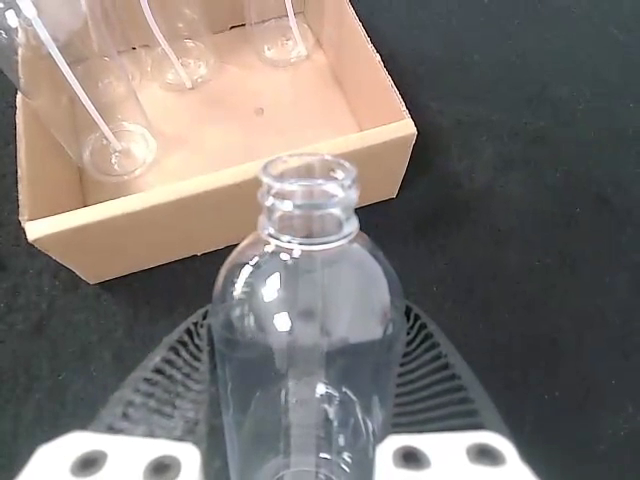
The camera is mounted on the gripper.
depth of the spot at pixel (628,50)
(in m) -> 0.254 meters.
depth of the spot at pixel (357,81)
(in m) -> 0.217 meters.
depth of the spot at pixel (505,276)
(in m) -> 0.206 meters.
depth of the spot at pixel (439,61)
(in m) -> 0.255 meters.
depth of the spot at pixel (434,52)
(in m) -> 0.257 meters.
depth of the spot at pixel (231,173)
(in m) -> 0.176 meters.
